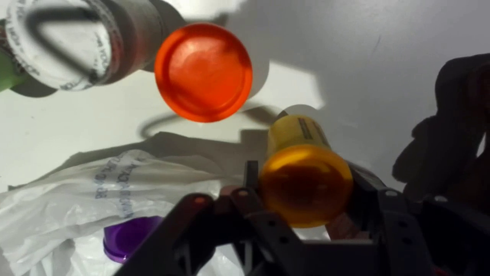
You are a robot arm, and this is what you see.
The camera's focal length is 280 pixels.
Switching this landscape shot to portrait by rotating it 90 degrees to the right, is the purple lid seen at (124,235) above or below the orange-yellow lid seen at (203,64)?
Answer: above
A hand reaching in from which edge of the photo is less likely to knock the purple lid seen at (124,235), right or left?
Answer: right
